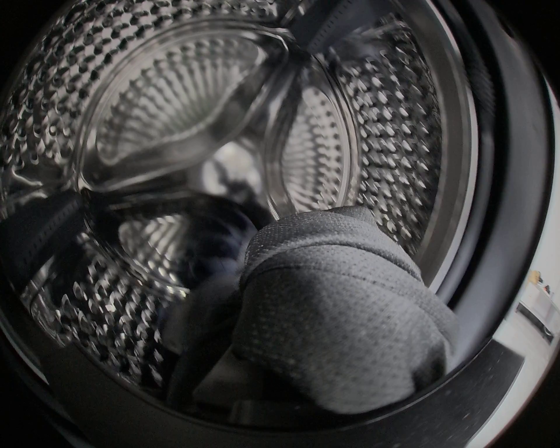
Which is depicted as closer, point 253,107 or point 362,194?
point 253,107

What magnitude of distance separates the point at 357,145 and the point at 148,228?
0.400 metres

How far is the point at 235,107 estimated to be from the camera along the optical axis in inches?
6.72

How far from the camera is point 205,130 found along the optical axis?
0.166m

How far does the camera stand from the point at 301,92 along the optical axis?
200mm

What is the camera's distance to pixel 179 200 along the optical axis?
7.21 inches

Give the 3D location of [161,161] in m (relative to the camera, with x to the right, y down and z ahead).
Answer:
(-0.154, -0.082, 0.160)

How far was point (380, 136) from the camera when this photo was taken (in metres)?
0.207

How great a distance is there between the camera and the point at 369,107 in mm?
191

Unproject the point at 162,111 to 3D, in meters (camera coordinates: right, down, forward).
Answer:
(-0.153, -0.148, 0.140)

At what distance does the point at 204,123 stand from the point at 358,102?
25.2cm

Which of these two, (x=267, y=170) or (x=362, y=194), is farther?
(x=362, y=194)

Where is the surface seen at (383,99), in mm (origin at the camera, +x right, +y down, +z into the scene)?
(160, -189, 160)

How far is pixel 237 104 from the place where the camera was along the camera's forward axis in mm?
171

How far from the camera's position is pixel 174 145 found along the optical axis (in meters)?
0.159

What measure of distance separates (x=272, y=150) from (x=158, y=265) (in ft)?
0.897

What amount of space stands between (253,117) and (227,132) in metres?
0.041

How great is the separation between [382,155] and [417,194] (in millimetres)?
91

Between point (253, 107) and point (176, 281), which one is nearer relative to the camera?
point (253, 107)

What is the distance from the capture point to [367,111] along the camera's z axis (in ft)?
0.656

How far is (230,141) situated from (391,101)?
24.4cm
